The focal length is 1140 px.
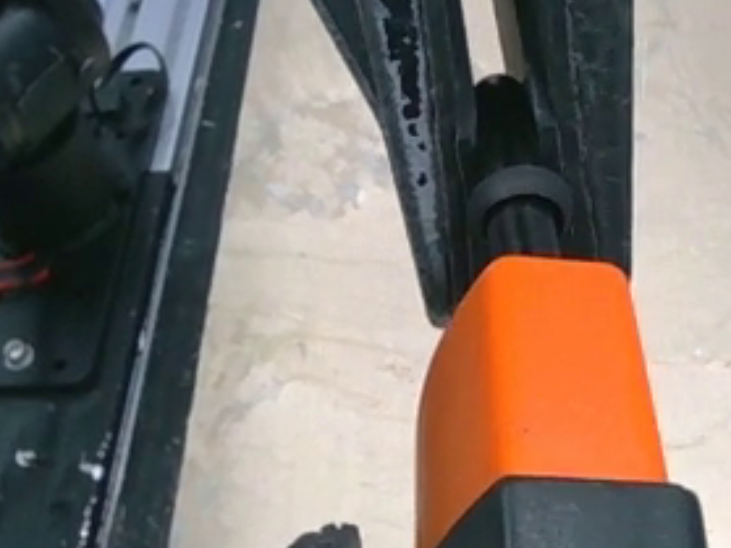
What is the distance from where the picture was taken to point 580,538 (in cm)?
8.1

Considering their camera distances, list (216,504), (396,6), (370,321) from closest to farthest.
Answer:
(396,6), (216,504), (370,321)

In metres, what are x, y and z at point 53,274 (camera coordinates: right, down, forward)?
(-0.146, 0.000, 0.558)

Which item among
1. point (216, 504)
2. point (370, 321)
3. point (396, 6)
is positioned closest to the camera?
point (396, 6)

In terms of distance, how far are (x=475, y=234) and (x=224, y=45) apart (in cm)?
55.8

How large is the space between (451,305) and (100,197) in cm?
45.0

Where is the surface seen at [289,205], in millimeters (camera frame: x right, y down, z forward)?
(-36, -34, 575)

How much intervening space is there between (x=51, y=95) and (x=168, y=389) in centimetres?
13.5

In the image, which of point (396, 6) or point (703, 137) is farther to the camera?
point (703, 137)

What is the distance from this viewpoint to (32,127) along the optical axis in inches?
19.21

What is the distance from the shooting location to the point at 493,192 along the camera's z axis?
0.12 metres

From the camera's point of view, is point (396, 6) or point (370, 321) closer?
point (396, 6)

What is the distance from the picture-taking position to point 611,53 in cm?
11.8

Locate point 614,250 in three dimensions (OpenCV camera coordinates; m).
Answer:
(0.028, -0.003, 0.126)

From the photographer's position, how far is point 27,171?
0.52 meters

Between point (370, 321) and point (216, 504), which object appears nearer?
point (216, 504)

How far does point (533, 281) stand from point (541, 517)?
25 mm

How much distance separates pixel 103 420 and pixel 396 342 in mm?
132

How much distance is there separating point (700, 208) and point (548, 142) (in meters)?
0.42

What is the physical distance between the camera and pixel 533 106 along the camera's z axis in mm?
122

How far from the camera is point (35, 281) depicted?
0.56 metres

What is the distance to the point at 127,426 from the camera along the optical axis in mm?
511

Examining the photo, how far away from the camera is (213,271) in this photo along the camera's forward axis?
1.830 ft
